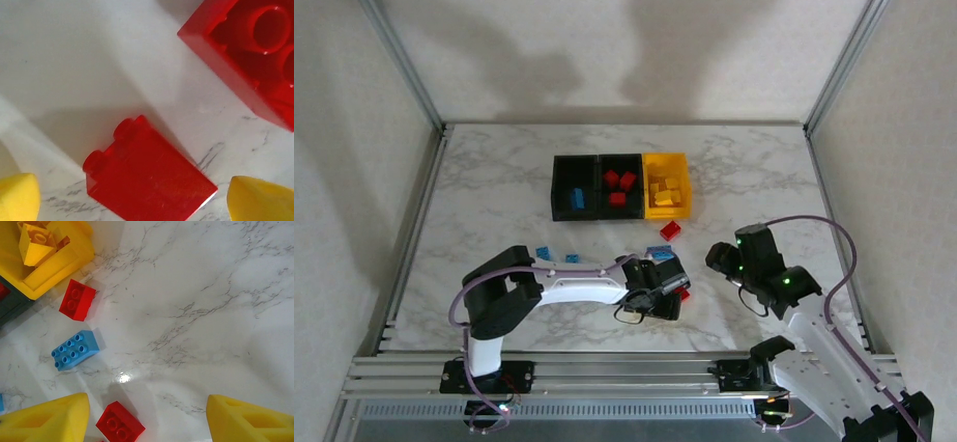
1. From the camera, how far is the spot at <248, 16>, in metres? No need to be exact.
0.07 m.
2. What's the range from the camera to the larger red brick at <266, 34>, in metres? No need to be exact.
0.08 m.
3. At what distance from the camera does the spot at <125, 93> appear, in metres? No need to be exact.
0.09 m.
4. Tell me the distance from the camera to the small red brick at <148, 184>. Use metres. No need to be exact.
0.09 m.
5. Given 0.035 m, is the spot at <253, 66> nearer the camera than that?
No.
